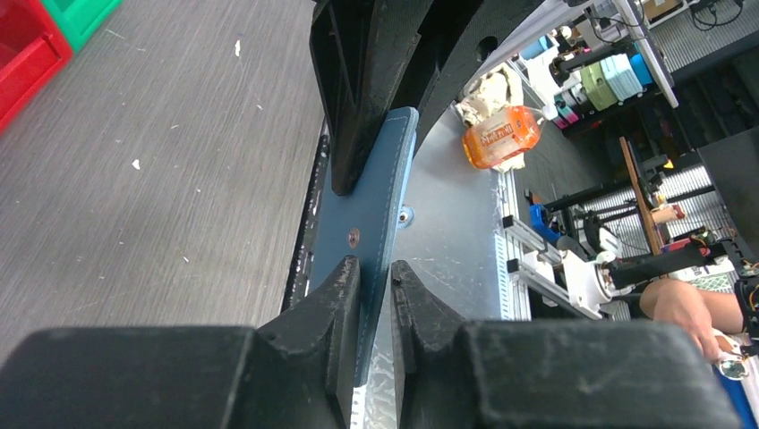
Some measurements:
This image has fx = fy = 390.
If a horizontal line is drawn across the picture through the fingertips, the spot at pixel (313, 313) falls below it.
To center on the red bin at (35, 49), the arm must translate left.
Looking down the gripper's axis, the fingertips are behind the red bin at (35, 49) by 22 cm.
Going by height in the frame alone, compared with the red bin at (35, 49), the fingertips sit lower.
